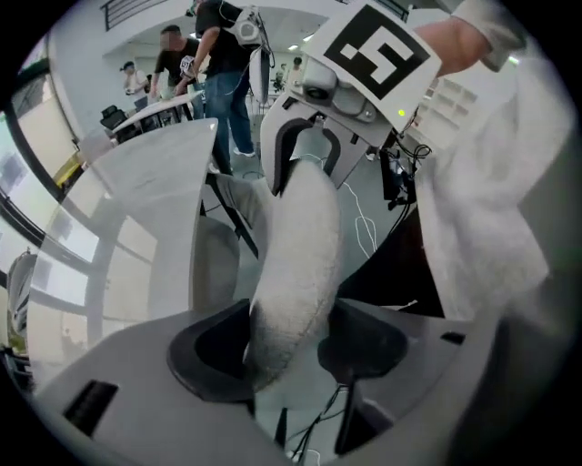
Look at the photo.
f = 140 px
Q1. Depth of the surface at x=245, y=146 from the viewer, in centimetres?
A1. Estimated at 130.2 centimetres.

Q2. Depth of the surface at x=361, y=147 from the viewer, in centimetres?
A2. Estimated at 10.6 centimetres.

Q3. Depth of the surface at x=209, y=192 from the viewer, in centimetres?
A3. Estimated at 113.9 centimetres.

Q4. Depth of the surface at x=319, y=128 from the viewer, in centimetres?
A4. Estimated at 237.6 centimetres.

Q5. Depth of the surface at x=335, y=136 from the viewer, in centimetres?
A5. Estimated at 10.8 centimetres.

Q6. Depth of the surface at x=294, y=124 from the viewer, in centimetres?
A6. Estimated at 10.4 centimetres.

